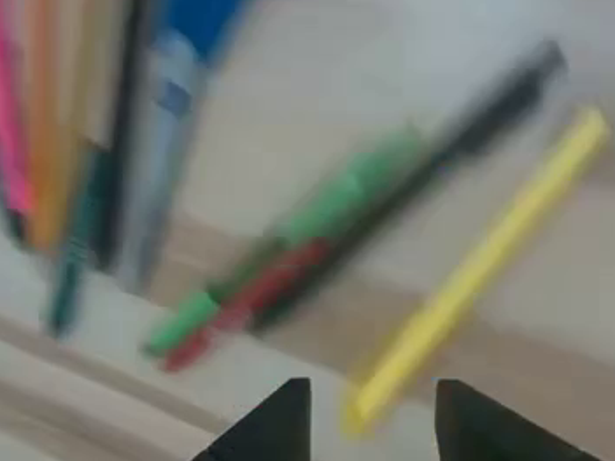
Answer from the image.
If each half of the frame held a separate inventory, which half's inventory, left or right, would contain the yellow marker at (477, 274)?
Right.
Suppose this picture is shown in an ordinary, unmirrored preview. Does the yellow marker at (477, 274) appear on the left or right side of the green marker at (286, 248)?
Right.
